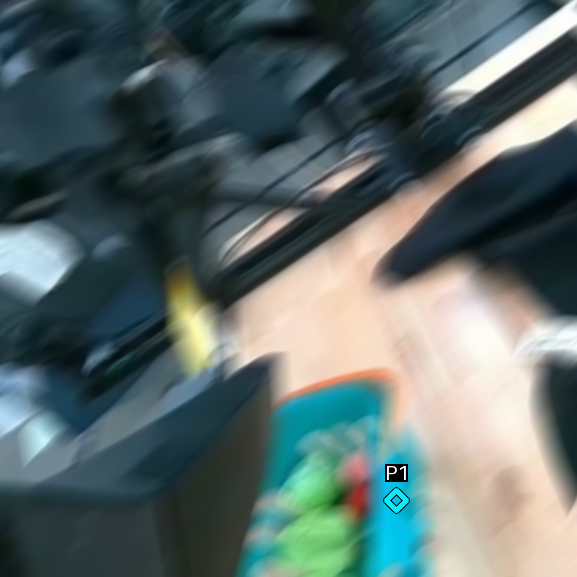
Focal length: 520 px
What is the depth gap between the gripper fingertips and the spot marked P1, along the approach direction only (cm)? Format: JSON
{"answer_cm": 16.8}
